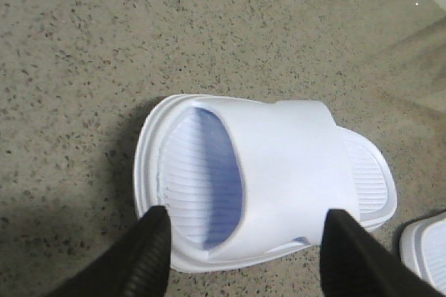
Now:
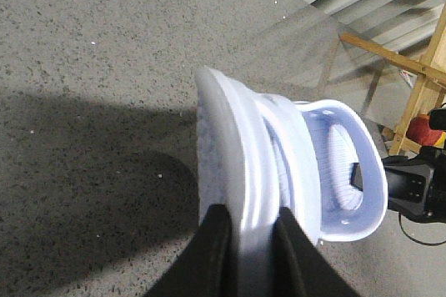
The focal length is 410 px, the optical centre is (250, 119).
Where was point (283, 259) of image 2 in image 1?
on the gripper
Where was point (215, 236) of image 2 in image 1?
on the gripper
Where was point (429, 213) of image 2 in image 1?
out of view
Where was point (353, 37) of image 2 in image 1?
out of view
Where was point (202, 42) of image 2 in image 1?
[354, 20]
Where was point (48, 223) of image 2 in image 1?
hidden
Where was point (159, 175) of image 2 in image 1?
hidden
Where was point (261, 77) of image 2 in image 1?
[402, 61]
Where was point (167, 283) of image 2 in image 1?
on the gripper
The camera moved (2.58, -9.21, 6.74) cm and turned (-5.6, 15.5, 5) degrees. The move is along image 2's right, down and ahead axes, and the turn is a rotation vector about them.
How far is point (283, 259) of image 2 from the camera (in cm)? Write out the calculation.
Same point in image 1: it moves with the camera, so can't triangulate
Depth ≈ 8.9 cm
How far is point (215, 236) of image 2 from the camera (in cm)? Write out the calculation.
Same point in image 1: it moves with the camera, so can't triangulate
Depth ≈ 9.2 cm
